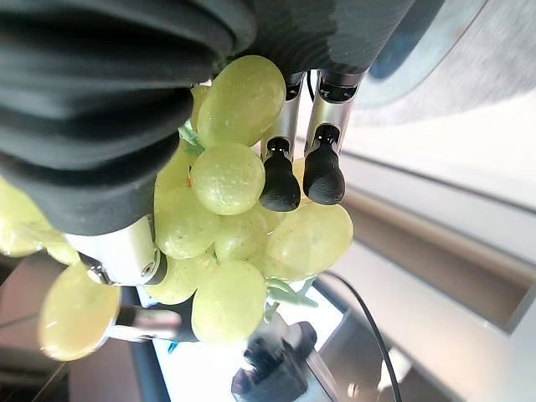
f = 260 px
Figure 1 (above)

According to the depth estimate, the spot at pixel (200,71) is 61 mm from the camera.
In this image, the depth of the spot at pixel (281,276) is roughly 146 mm.
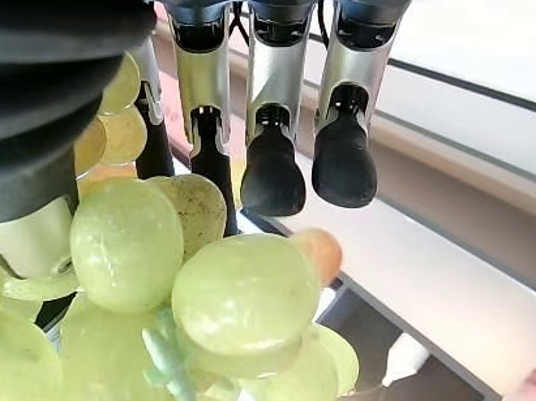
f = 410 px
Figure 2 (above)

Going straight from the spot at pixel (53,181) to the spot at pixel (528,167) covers 1368 mm.
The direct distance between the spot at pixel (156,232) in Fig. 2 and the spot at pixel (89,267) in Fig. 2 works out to 16 mm.
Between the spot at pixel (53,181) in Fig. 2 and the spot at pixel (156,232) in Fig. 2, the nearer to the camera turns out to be the spot at pixel (53,181) in Fig. 2.
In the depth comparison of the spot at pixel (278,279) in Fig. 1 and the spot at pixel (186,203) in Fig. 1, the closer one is the spot at pixel (186,203) in Fig. 1.
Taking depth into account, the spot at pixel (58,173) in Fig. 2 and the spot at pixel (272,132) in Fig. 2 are 111 mm apart.
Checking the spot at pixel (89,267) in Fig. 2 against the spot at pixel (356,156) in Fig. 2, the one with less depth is the spot at pixel (89,267) in Fig. 2.
